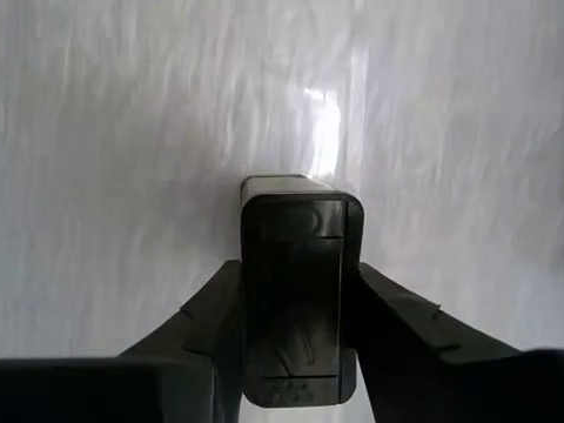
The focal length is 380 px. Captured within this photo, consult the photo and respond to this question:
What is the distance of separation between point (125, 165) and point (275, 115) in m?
0.069

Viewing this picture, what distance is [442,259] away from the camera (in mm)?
186

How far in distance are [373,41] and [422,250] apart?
0.319 feet

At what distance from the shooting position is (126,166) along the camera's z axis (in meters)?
0.161

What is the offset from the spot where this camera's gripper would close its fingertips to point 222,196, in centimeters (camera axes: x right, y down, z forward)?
(-3.0, -2.6, 5.9)

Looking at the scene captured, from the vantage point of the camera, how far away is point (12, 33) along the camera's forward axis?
5.82 inches

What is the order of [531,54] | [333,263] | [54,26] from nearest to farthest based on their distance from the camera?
[333,263]
[54,26]
[531,54]

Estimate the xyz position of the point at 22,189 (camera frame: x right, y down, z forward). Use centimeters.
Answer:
(-11.3, -0.9, 15.8)

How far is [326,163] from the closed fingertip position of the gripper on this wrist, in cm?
7.6

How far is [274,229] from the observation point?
92 millimetres

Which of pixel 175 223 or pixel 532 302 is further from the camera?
pixel 532 302

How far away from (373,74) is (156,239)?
0.392ft

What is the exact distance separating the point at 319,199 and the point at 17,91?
0.142m

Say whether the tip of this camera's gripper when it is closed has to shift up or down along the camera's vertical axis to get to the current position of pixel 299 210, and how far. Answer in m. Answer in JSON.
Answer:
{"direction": "up", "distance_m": 0.019}

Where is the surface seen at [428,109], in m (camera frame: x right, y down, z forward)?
(0.065, -0.045, 0.174)

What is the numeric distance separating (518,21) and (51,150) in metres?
0.211

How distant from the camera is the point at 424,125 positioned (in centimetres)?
17.5

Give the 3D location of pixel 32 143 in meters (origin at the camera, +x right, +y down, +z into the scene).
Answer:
(-0.107, -0.029, 0.155)

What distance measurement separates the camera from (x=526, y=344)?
19.9cm

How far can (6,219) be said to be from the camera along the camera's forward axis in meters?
0.159

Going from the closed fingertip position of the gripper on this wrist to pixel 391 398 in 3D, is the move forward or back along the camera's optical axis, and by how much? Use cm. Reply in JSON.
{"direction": "back", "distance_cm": 3.3}

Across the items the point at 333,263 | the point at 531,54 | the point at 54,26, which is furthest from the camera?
the point at 531,54

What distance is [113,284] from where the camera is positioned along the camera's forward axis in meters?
0.169

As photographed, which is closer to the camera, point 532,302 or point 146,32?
point 146,32

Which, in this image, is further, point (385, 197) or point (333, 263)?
point (385, 197)

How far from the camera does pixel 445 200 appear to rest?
7.15 inches

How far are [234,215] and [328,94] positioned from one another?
0.067 metres
